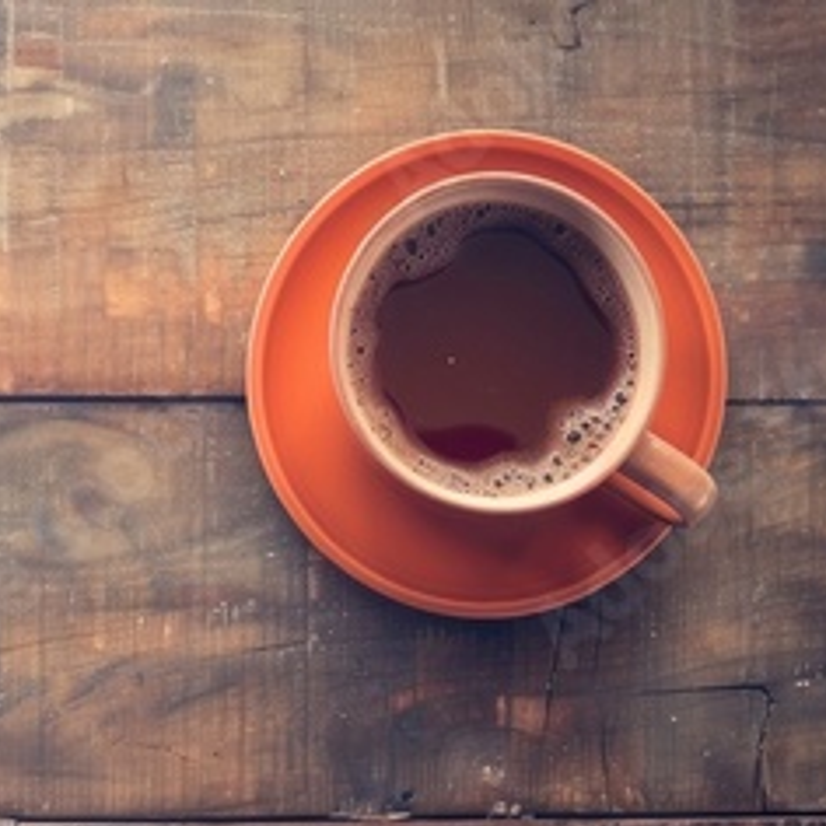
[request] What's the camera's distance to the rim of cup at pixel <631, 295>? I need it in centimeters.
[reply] Roughly 74.0cm.
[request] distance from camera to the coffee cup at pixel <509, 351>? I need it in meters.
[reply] I'd say 0.775m.
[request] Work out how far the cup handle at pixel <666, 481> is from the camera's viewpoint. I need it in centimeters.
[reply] About 72.6cm from the camera.
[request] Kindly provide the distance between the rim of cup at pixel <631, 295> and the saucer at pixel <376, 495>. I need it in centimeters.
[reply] Somewhere around 9.7cm.
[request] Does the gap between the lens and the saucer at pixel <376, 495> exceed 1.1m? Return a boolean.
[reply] False
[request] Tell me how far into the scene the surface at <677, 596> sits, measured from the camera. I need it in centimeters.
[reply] The surface at <677, 596> sits about 80.7cm away.
